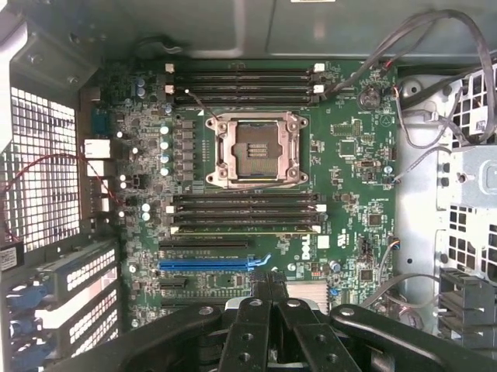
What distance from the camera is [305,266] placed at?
1.055 feet

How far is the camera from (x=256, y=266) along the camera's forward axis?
0.32m

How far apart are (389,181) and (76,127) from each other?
30.5cm

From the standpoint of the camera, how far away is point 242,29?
0.835ft

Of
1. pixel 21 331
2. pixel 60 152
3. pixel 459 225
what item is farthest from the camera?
pixel 459 225

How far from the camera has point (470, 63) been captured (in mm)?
323

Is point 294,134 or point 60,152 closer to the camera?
point 60,152

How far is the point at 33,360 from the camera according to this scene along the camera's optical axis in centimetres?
20.4

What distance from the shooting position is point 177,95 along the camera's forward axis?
1.004 ft

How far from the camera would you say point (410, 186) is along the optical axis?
1.097 ft

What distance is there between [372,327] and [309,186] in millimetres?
232

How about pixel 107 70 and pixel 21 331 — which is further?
pixel 107 70

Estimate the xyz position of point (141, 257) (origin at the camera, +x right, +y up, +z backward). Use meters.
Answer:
(-0.111, -0.071, -0.319)

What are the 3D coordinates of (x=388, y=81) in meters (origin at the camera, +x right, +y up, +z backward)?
(0.145, 0.113, -0.313)

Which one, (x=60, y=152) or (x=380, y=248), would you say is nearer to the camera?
(x=60, y=152)

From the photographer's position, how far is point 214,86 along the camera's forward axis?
12.15 inches

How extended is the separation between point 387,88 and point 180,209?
0.24 metres

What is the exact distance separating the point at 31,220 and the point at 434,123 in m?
0.39

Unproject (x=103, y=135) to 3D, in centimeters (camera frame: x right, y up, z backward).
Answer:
(-14.5, 5.5, -30.7)

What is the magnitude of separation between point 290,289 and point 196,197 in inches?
5.35

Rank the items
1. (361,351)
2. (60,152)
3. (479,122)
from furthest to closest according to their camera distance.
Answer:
(479,122), (60,152), (361,351)

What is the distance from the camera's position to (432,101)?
0.34 metres

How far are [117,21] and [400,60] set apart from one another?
269 millimetres
